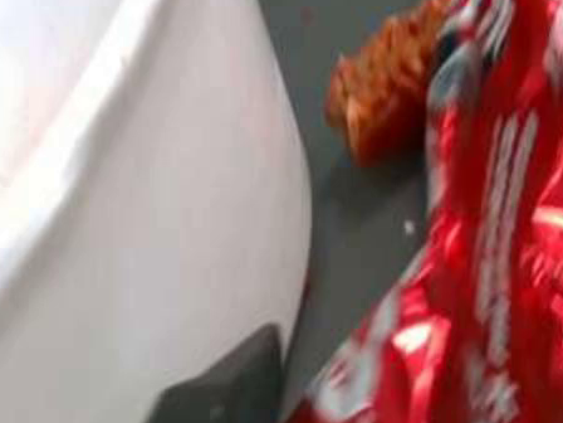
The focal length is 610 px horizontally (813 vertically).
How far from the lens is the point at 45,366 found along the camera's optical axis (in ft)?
0.35

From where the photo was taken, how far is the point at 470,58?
0.393 ft

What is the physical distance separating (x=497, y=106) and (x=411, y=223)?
0.07m

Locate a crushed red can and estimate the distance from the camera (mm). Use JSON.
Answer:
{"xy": [491, 224], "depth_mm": 111}

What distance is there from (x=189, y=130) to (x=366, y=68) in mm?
89

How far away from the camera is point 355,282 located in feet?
0.61

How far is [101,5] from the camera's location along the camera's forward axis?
240mm

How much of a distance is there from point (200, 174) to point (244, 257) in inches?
0.87

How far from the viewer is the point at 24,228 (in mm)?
100

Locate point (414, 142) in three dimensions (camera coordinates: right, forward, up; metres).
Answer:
(0.044, 0.199, 0.017)

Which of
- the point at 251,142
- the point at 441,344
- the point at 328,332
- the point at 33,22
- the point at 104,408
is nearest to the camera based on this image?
the point at 441,344

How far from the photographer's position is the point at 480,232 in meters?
0.11

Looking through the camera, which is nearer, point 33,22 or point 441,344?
point 441,344

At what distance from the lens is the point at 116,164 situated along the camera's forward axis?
0.11 metres

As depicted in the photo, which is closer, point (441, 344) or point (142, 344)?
point (441, 344)

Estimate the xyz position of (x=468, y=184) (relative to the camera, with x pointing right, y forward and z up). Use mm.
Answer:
(35, 112, 4)

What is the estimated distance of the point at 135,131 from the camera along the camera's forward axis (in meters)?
0.11

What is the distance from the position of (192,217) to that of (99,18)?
13.4cm
